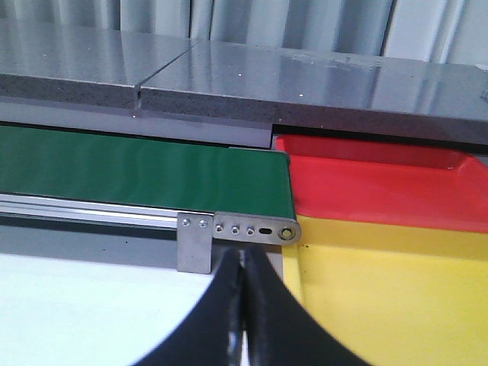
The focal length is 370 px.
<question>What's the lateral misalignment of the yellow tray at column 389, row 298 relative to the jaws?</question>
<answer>13.3 cm right.</answer>
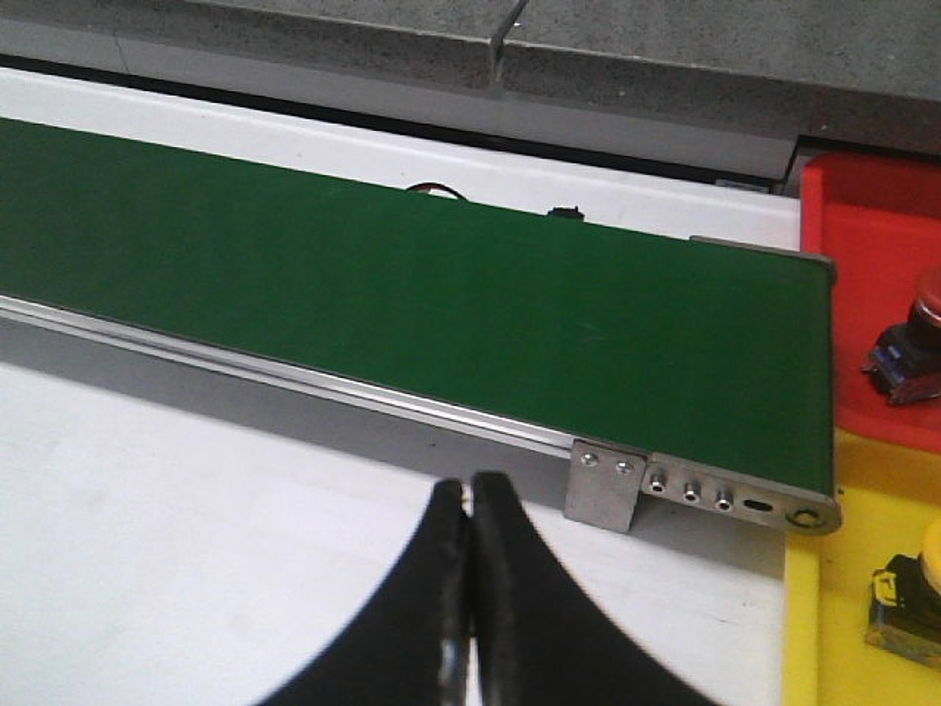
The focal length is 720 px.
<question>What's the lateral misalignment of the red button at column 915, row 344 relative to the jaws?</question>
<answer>23.2 cm right.</answer>
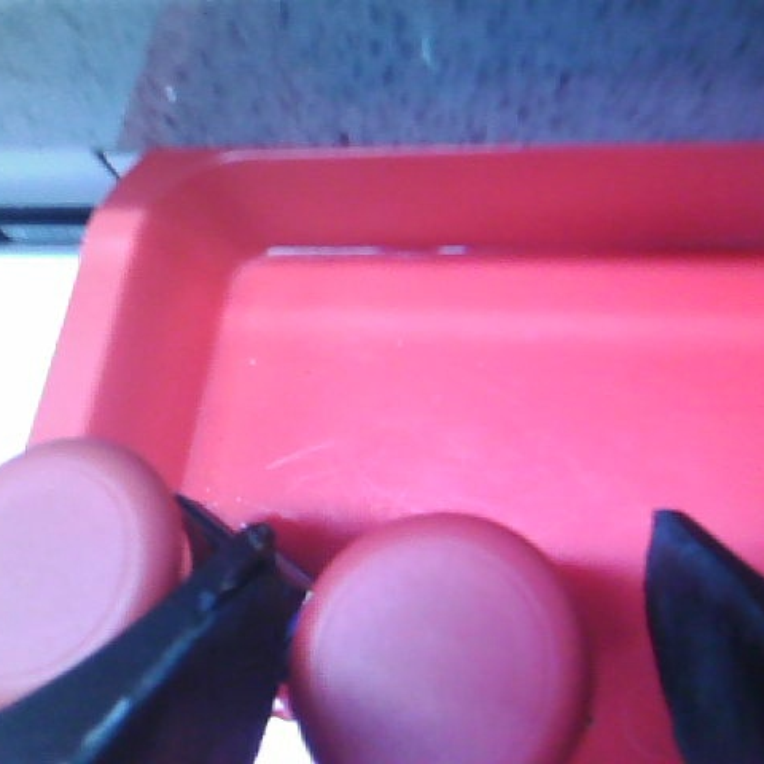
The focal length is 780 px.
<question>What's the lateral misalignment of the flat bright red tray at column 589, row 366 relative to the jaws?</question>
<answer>2.9 cm right.</answer>
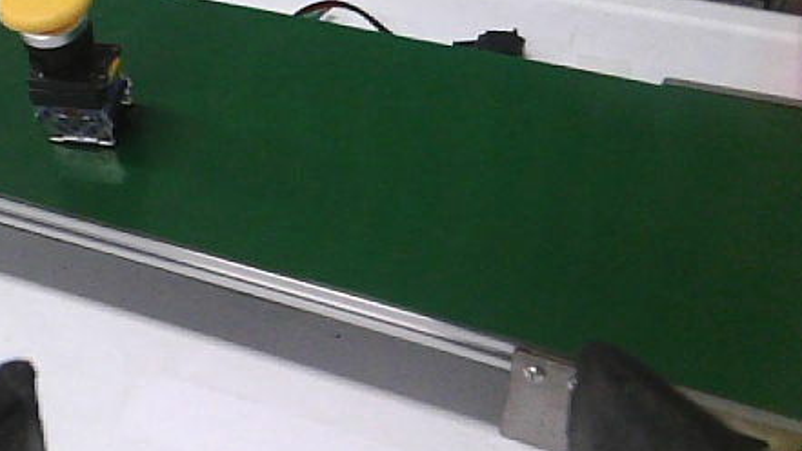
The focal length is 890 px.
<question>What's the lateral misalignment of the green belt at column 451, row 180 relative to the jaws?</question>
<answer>5.9 cm right.</answer>
